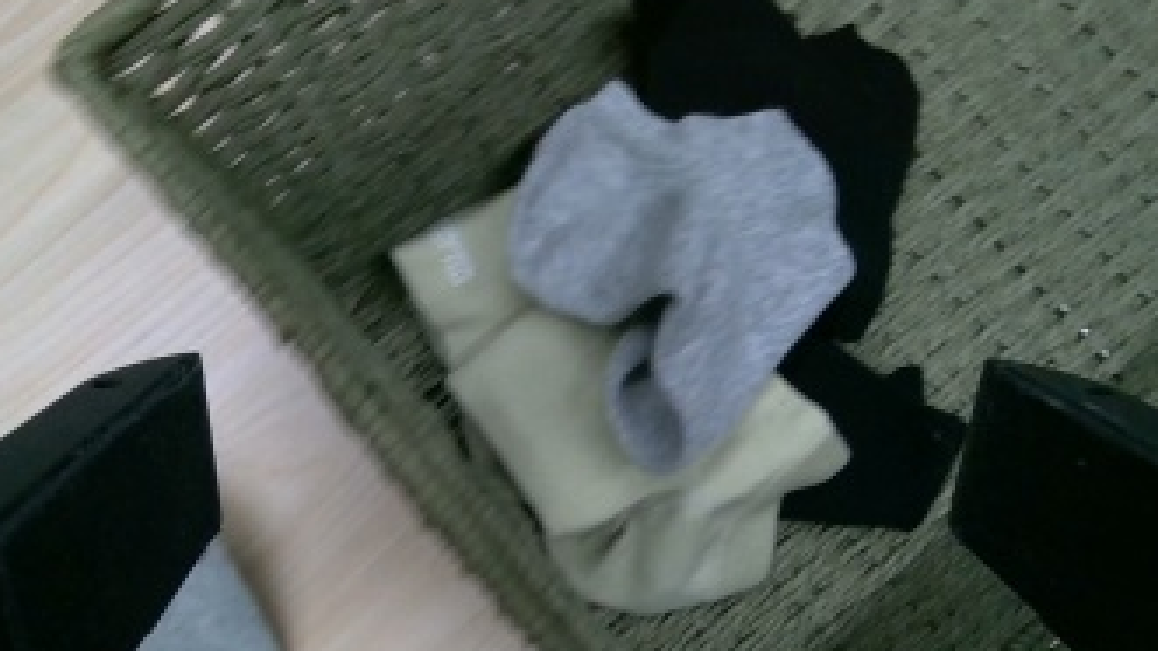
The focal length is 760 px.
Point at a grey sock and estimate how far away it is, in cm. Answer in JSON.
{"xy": [676, 246], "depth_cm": 18.8}
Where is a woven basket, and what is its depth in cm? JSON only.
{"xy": [327, 96], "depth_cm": 20.2}
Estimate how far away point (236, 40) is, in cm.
16.4
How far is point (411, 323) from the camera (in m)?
0.248
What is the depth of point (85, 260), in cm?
25.7
